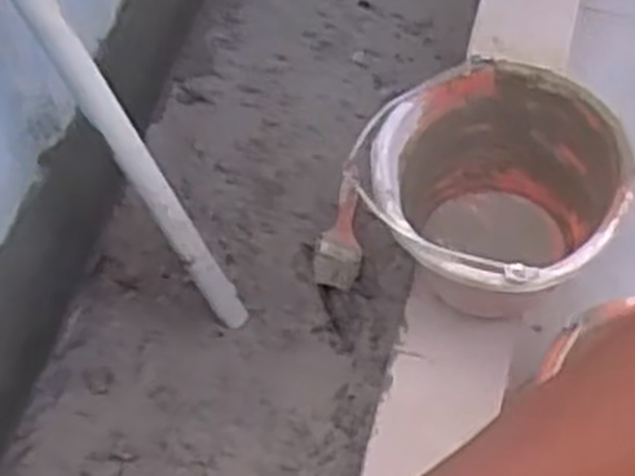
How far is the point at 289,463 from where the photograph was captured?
42.85 inches

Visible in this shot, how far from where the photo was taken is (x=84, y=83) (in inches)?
37.46

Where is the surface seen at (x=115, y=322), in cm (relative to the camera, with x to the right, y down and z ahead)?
(-24.0, 10.2, 121.3)

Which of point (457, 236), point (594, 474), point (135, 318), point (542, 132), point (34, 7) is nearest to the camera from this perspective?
point (594, 474)

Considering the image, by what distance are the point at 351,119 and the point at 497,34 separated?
216 millimetres

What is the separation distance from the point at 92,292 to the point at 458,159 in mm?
501

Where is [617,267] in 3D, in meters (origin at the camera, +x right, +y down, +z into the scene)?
(0.338, 0.032, 1.108)

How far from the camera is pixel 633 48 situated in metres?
1.249

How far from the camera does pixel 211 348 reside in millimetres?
1179

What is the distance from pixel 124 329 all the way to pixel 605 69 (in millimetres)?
669

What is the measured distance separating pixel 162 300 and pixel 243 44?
357 mm

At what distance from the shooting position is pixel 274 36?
135.7cm

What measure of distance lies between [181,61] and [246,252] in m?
0.273

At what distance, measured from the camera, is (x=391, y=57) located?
1.346m

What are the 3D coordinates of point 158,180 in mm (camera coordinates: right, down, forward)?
(-160, -57, 1035)

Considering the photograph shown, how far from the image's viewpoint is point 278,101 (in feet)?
4.338

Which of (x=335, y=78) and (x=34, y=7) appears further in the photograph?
(x=335, y=78)

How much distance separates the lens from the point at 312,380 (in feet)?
3.710

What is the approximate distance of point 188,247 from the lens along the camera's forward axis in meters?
1.099

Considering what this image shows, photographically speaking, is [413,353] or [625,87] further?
[625,87]

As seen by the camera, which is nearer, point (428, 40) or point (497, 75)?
point (497, 75)

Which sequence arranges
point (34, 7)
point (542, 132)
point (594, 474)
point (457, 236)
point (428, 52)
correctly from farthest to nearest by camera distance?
point (428, 52) > point (457, 236) > point (542, 132) > point (34, 7) > point (594, 474)

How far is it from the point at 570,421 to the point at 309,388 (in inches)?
32.99
